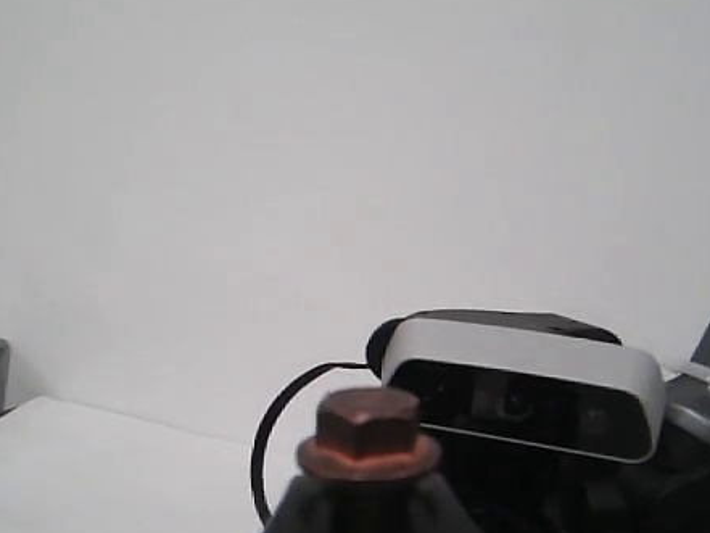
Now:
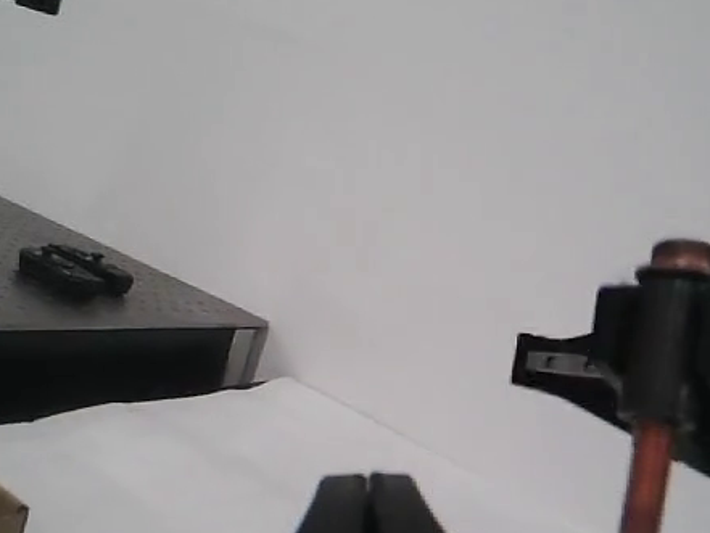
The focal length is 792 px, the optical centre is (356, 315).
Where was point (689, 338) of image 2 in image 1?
moved
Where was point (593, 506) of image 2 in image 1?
hidden
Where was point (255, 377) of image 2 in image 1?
[5, 402]
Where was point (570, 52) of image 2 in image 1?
[267, 3]
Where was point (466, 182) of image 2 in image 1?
[190, 154]
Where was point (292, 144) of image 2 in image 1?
out of view
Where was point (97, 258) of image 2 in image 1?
out of view
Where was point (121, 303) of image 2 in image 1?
out of view
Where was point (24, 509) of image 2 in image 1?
out of view
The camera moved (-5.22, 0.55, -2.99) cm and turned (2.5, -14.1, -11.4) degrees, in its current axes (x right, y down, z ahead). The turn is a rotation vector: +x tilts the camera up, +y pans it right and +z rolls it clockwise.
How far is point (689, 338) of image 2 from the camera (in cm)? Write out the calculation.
Same point in image 1: it moved, so can't triangulate
Depth by eye ≈ 18.9 cm
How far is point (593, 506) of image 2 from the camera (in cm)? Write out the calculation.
Same point in image 1: hidden, so can't triangulate
Depth by eye ≈ 79.7 cm
